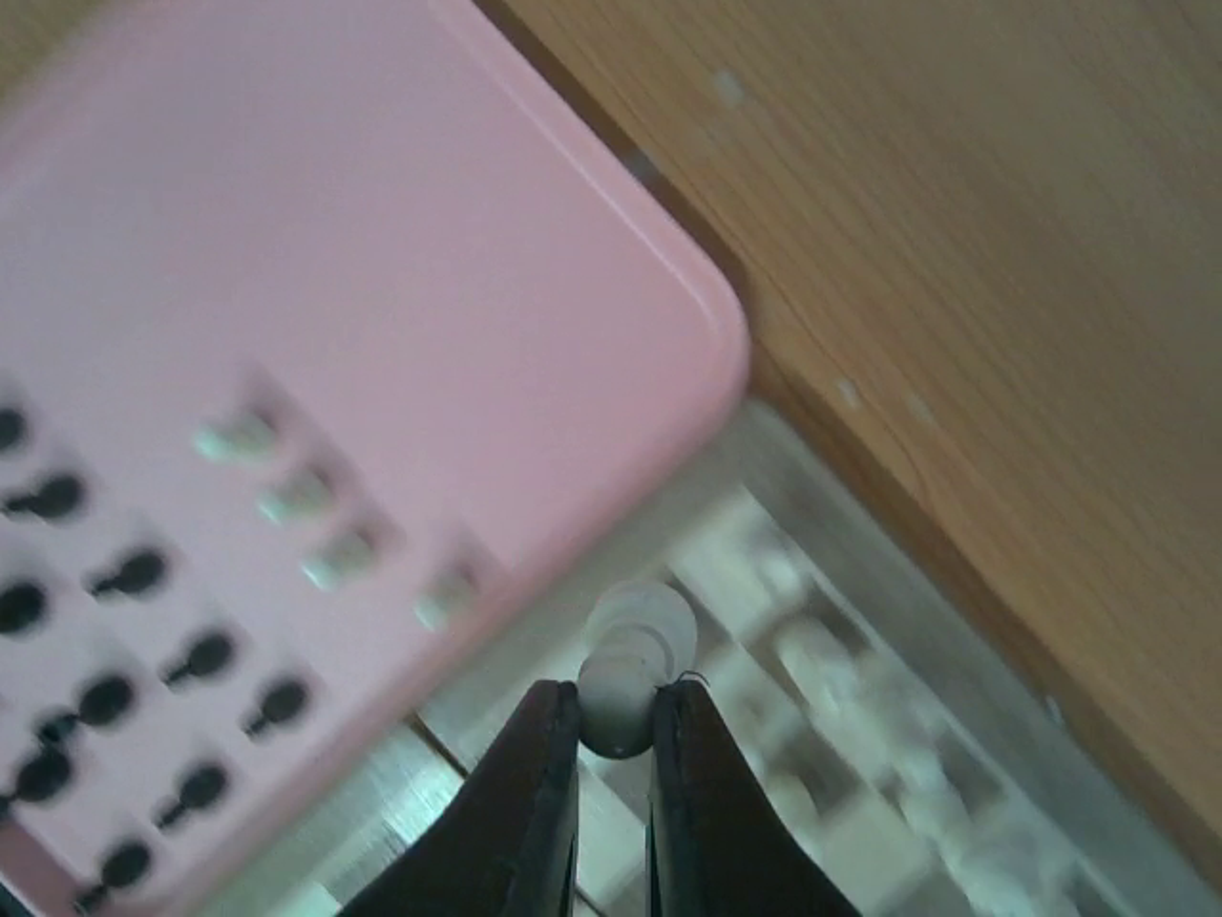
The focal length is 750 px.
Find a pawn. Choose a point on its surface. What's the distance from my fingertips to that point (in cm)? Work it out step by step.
Where the fingertips would meet: pixel (620, 722), depth ~ 9.5 cm
Pawn: pixel (205, 784), depth ~ 25.1 cm
Ahead = object depth - fingertip depth = 25.1 - 9.5 = 15.6 cm
Right of the fingertips ~ -13.9 cm
Down from the fingertips ~ 7.7 cm
Distance = sqrt(ahead**2 + right**2 + down**2) = sqrt(15.6**2 + (-13.9)**2 + 7.7**2) = 22.3 cm
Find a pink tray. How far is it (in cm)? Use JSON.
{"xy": [325, 214], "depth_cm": 24.2}
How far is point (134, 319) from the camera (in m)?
0.244
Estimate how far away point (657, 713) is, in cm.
8.4
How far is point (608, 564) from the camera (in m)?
0.225
